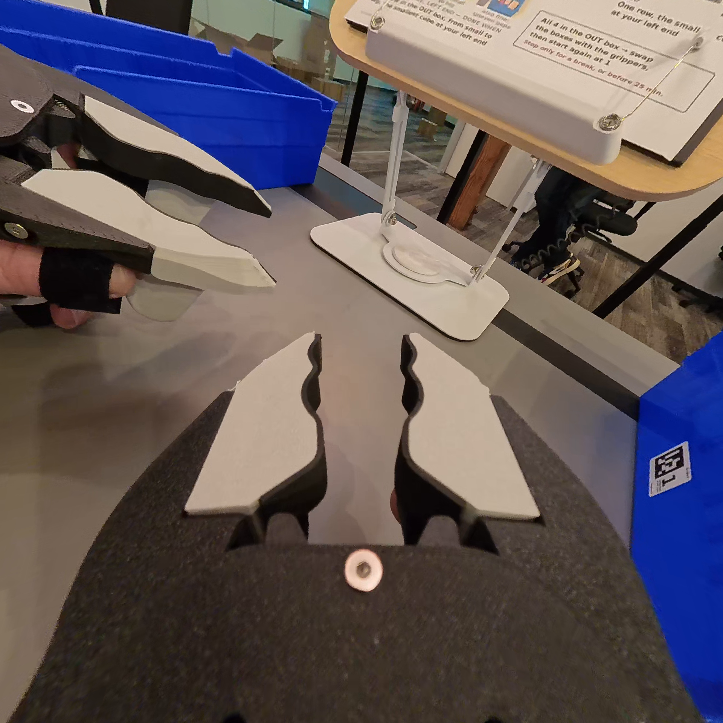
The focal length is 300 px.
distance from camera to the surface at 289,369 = 10 cm
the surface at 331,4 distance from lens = 446 cm
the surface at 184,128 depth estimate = 28 cm
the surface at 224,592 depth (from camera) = 5 cm
